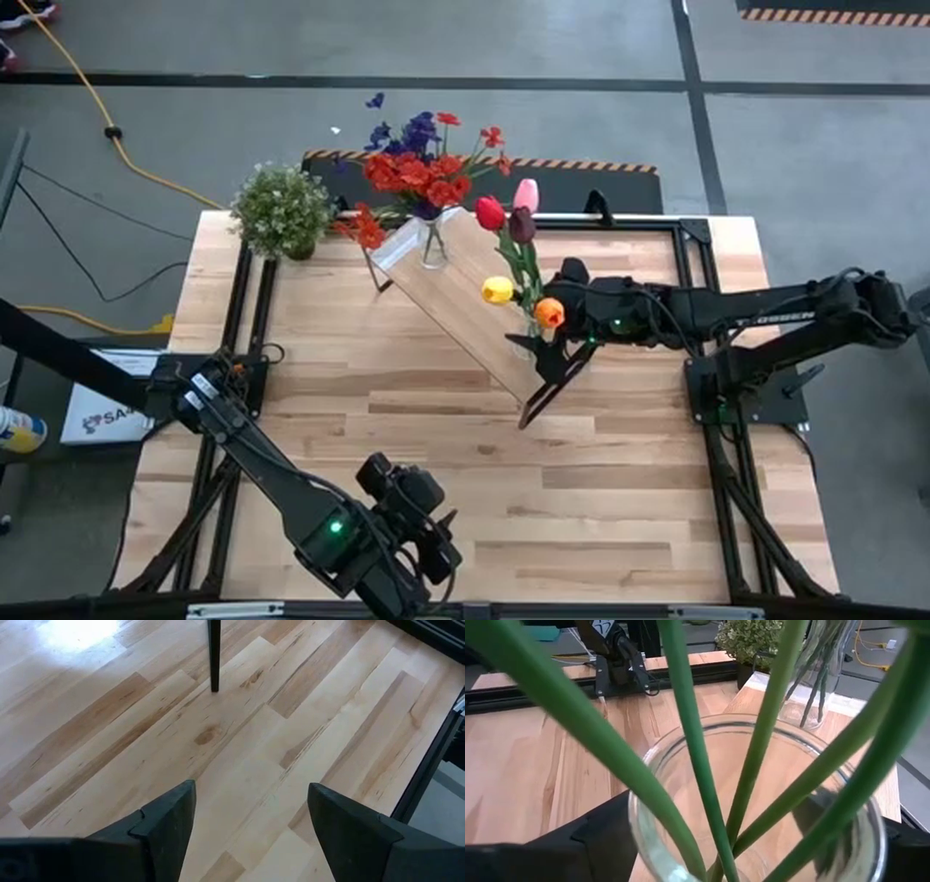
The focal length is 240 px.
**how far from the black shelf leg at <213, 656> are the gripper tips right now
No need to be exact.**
About 22 cm.

